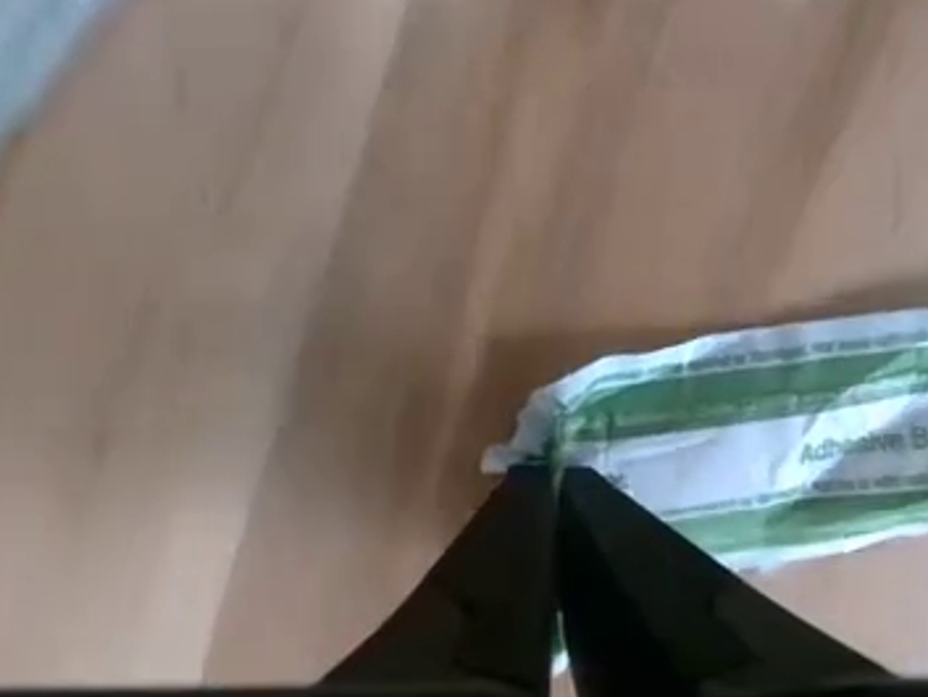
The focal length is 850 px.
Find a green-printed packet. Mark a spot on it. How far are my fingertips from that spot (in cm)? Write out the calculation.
Where the fingertips would meet: pixel (565, 499), depth: about 10.9 cm
Green-printed packet: pixel (813, 440), depth: about 11.6 cm
Forward = object depth - fingertip depth = 11.6 - 10.9 = 0.7 cm
Right of the fingertips: about 3.5 cm
Down from the fingertips: about -0.7 cm
Total distance = sqrt(forward^2 + right^2 + down^2) = sqrt(0.7^2 + 3.5^2 + (-0.7)^2) = 3.6 cm
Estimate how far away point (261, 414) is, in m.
0.109
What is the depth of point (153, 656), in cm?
11.6
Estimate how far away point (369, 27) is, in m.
0.099
